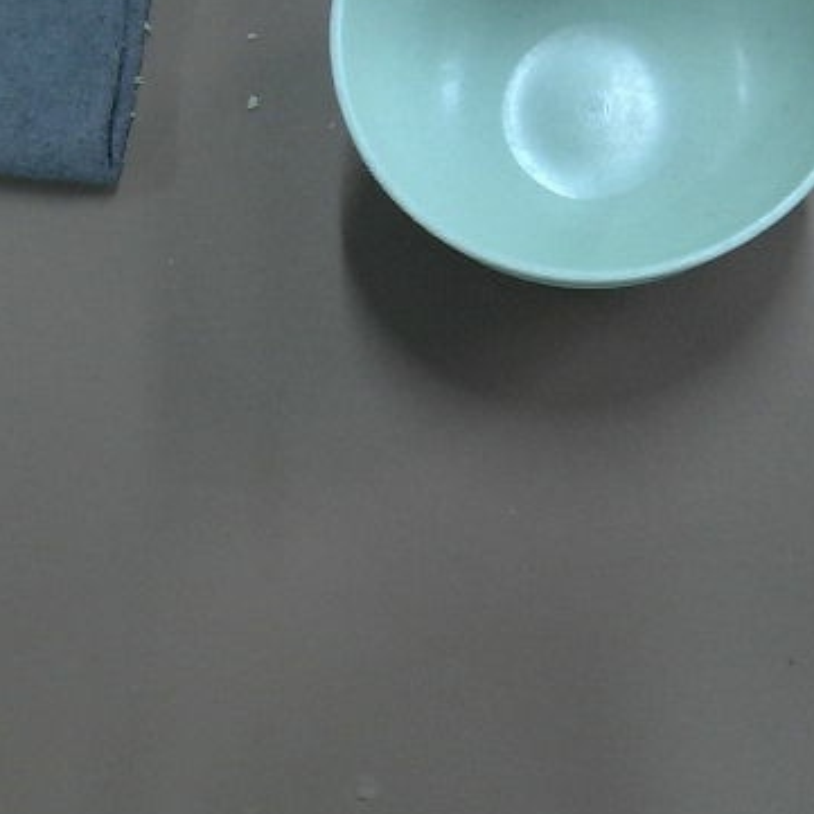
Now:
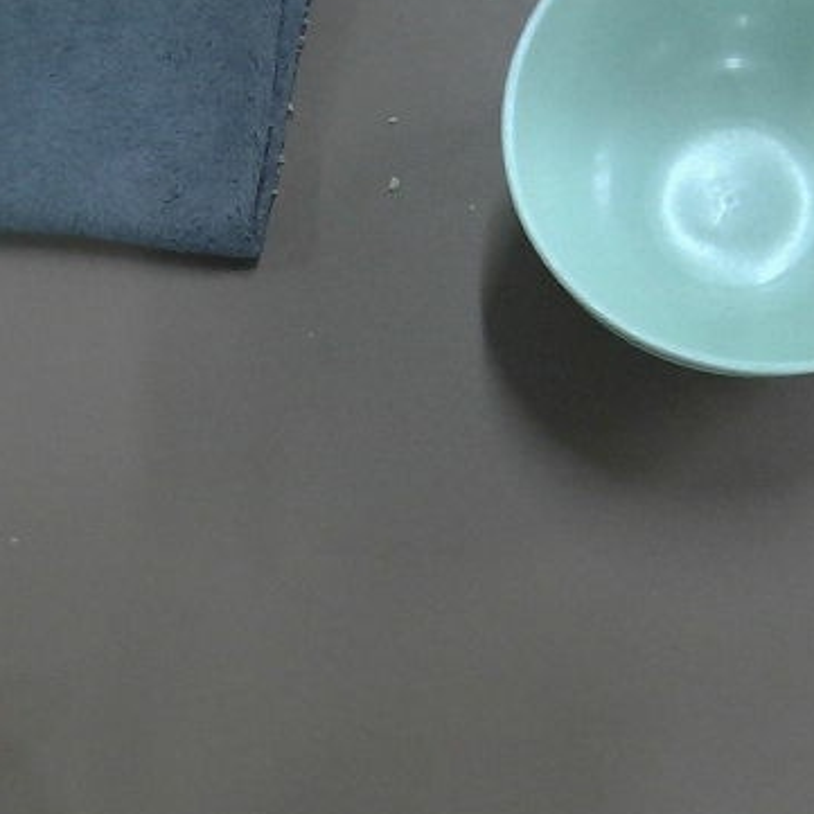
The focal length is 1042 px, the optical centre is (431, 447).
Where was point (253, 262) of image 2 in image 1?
[112, 187]
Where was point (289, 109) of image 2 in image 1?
[145, 28]
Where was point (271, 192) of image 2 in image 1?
[128, 115]
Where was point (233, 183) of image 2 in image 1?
[84, 105]
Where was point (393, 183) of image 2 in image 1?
[252, 101]
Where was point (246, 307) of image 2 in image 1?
[106, 233]
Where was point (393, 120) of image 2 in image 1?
[251, 36]
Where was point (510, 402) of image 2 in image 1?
[370, 322]
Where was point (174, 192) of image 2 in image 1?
[26, 116]
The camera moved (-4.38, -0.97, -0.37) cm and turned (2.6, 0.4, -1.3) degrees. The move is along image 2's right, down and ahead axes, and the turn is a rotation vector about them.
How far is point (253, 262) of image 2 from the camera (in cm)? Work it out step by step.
In image 1: (112, 187)
Lens distortion: small
With the camera's turn undone = (112, 187) rotated by (-2.6, -0.4, 1.3) degrees = (113, 229)
Shift in x = 113 - 253 = -140 px
Pixels from centre = 113 - 431 = -318 px
Depth = (focal length * move right - pixels from centre * move ahead) / shift = (1042 * (-4.38) - (-318) * (-0.37)) / (-140) = (-4563.96 - 117.66) / (-140) = -4681.62 / (-140) = 33.4 cm
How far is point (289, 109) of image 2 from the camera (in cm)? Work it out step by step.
In image 1: (145, 28)
Lens distortion: small
With the camera's turn undone = (145, 28) rotated by (-2.6, -0.4, 1.3) degrees = (151, 75)
Shift in x = 151 - 289 = -138 px
Pixels from centre = 151 - 431 = -280 px
Depth = (focal length * move right - pixels from centre * move ahead) / shift = (1042 * (-4.38) - (-280) * (-0.37)) / (-138) = (-4563.96 - 103.6) / (-138) = -4667.56 / (-138) = 33.8 cm
